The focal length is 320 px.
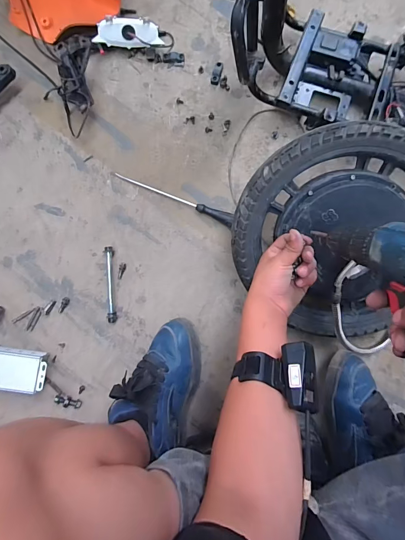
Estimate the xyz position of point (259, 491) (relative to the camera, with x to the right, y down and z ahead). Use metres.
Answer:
(0.049, 0.194, 0.320)

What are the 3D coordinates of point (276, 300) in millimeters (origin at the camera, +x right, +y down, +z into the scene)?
(102, 38, 461)

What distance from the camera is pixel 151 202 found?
65.2 centimetres

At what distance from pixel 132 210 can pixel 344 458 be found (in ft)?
1.929

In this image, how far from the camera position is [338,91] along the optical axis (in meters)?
0.643

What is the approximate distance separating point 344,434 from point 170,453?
0.357 metres

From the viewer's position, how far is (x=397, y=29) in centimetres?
68.2

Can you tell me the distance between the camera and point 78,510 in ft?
0.680

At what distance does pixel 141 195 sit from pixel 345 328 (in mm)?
477

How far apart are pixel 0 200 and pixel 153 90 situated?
41.1cm

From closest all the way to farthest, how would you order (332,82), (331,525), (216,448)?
(216,448) < (331,525) < (332,82)

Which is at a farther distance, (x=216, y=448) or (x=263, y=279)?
(x=263, y=279)

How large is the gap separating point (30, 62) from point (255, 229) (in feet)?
2.058

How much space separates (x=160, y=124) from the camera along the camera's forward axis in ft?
2.163

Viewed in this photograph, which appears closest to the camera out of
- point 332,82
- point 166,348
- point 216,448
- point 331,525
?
point 216,448

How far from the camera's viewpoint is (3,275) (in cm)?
62.6

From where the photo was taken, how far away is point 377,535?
377 mm

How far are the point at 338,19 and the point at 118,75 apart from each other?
0.525 m

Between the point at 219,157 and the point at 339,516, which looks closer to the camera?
the point at 339,516

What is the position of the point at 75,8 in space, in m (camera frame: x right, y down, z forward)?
(-0.295, -0.607, 0.632)

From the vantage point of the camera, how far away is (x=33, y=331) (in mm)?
627

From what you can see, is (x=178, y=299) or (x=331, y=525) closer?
(x=331, y=525)

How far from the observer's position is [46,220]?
63.4 centimetres
